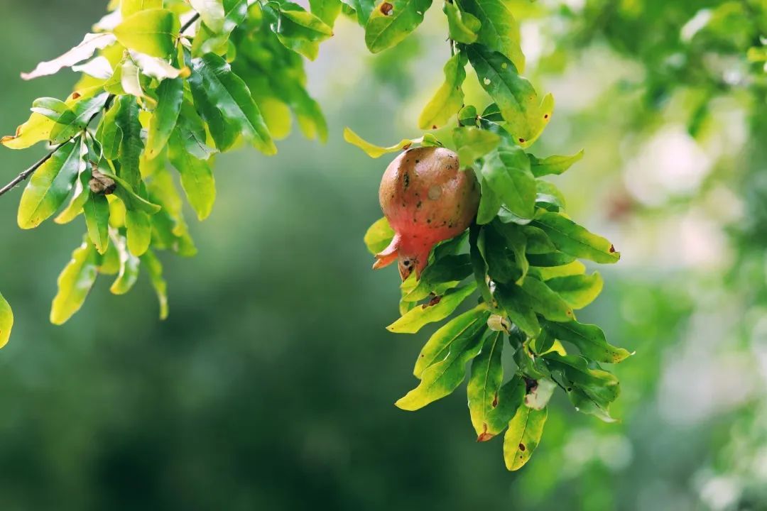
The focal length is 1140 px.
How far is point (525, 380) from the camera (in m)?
0.642
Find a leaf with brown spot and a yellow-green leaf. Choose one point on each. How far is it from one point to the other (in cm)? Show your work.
Leaf with brown spot: at (523, 436), depth: about 64.9 cm
Yellow-green leaf: at (432, 310), depth: about 67.1 cm
Offset in the image plane: about 8.7 cm
Depth offset = 67.1 - 64.9 = 2.2 cm
Straight-line distance = sqrt(offset in the image plane^2 + depth offset^2) = sqrt(8.7^2 + 2.2^2) = 9.0 cm
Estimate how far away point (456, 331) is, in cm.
66.7
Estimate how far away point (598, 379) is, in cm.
63.7
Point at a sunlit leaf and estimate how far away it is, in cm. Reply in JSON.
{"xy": [511, 95], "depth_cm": 64.2}
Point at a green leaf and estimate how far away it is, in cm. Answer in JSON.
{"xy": [486, 387], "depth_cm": 65.6}
